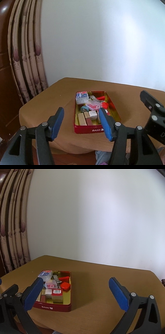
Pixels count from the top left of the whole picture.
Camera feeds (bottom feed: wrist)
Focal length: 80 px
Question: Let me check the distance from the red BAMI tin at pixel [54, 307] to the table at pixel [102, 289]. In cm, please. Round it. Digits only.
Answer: 24

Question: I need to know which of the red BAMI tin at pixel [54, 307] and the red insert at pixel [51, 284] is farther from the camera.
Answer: red insert

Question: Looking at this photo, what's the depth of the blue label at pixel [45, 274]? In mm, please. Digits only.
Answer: 367

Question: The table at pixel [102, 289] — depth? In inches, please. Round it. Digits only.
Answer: 14

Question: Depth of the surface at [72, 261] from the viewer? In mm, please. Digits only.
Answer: 667

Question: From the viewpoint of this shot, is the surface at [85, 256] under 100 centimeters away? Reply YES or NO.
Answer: YES.

